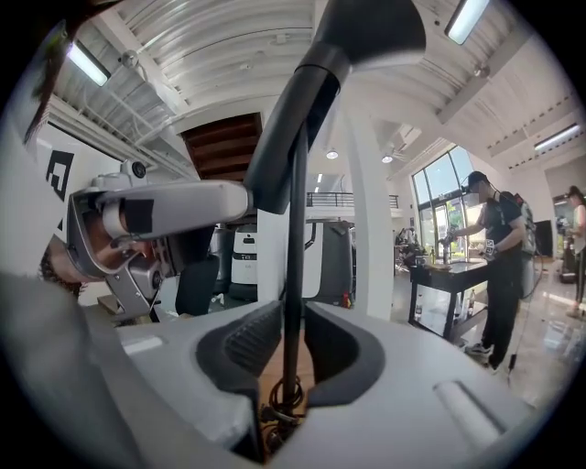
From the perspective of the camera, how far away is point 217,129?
1.525 m

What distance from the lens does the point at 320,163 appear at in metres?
5.640

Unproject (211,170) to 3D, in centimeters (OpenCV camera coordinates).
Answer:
(-143.1, -106.5, 204.0)

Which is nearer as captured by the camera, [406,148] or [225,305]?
[225,305]

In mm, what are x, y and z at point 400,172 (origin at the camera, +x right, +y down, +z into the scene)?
(5544, -3149, 5830)

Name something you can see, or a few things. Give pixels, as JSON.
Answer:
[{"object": "cord", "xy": [278, 406]}]

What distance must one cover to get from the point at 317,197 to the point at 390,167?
401.4 cm

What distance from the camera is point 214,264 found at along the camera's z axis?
82.3 cm

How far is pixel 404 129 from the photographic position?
3435 mm

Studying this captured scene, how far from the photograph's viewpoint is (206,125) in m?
1.539

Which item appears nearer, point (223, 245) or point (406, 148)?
point (223, 245)

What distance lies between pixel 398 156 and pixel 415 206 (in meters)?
2.611

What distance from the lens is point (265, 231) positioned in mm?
1203

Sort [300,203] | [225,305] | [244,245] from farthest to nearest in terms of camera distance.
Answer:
[244,245], [225,305], [300,203]

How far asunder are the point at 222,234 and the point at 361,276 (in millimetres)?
1926

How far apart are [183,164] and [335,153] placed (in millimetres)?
5394

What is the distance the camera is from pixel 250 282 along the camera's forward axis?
1771mm

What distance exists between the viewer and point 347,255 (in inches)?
53.80
